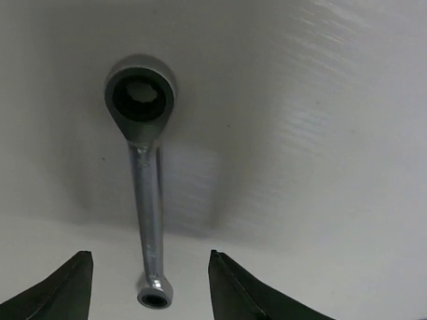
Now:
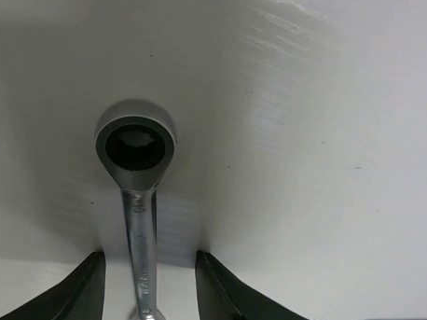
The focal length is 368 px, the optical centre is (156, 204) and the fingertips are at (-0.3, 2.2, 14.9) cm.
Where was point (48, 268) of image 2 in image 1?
[61, 227]
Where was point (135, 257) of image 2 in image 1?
[142, 217]
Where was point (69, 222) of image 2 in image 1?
[81, 179]
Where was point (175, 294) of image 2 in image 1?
[186, 268]
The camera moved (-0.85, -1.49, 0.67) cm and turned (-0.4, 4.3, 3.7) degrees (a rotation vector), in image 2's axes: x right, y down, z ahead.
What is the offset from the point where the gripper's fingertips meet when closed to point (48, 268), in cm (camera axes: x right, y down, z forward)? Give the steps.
Match in image 1: (61, 227)
Lens distortion: small
Without the rotation = (61, 227) rotated by (0.4, -4.3, -3.7) degrees = (33, 232)
Shift in y = 232 − 268 = -36 px
Pixels from centre = 232 − 204 = 28 px
Depth = (focal length × move down − pixels from centre × move ahead) / shift = (368 × (-1.49) − 28 × 0.67) / (-36) = (-548.32 − 18.76) / (-36) = -567.08 / (-36) = 15.8 cm
Right of the camera = (x − centre x) × depth / focal length = (48 − 156) × 15.8 / 368 = -4.6 cm
Down from the camera = (y − centre y) × depth / focal length = (268 − 204) × 15.8 / 368 = 2.7 cm
Offset = (right, down, depth) − fingertips = (-4.6, 2.7, 15.8) − (-0.3, 2.2, 14.9) = (-4.3, 0.5, 0.9) cm
Between the fingers? maybe
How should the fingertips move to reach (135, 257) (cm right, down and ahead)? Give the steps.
Match in image 1: (142, 217)
Lens distortion: small
Without the rotation = (142, 217) rotated by (0.4, -4.3, -3.7) degrees = (115, 216)
Shift in y = 216 − 257 = -41 px
Pixels from centre = 216 − 204 = 12 px
Depth = (focal length × move down − pixels from centre × move ahead) / shift = (368 × (-1.49) − 12 × 0.67) / (-41) = (-548.32 − 8.04) / (-41) = -556.36 / (-41) = 13.6 cm
Right of the camera = (x − centre x) × depth / focal length = (135 − 156) × 13.6 / 368 = -0.8 cm
Down from the camera = (y − centre y) × depth / focal length = (257 − 204) × 13.6 / 368 = 2.0 cm
Offset = (right, down, depth) − fingertips = (-0.8, 2.0, 13.6) − (-0.3, 2.2, 14.9) = (-0.5, -0.2, -1.3) cm
Between the fingers? maybe
